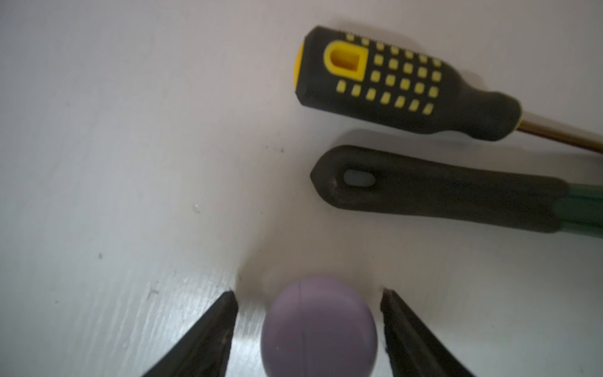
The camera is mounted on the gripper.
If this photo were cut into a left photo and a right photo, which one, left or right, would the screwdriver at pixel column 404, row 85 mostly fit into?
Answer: right
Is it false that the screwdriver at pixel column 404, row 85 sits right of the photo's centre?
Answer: no
